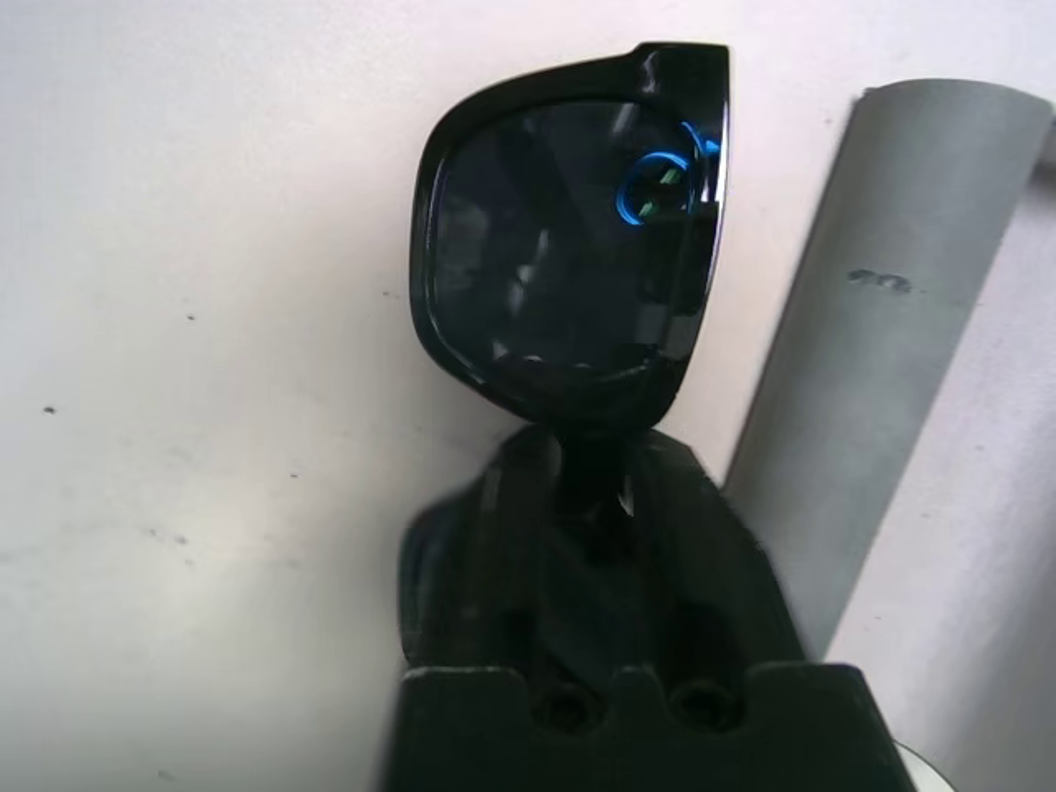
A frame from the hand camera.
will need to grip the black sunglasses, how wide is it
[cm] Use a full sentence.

To fit around the black sunglasses, the fingers should spread 5 cm.

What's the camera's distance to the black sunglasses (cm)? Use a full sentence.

The distance between the lens and the black sunglasses is 11 cm.

